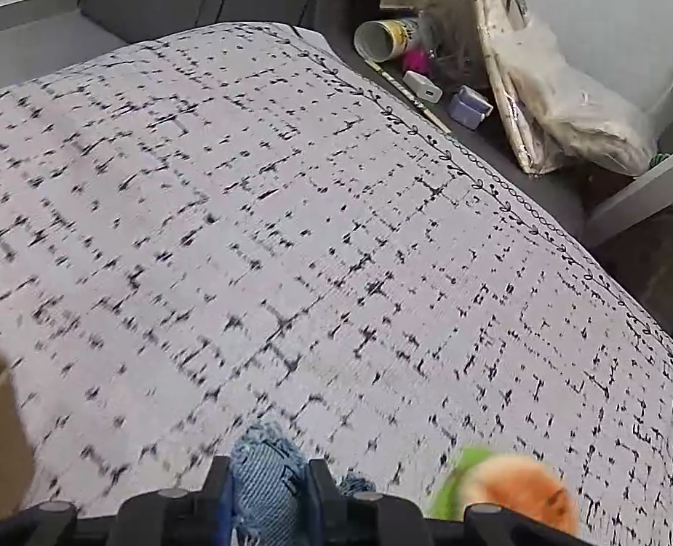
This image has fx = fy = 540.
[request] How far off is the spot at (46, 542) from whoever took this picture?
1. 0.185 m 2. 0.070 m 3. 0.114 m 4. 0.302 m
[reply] 2
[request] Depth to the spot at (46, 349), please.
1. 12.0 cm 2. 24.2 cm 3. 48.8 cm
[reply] 2
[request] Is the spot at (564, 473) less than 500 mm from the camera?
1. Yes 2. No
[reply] 1
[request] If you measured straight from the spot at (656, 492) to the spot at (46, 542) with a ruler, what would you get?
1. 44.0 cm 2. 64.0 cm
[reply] 1
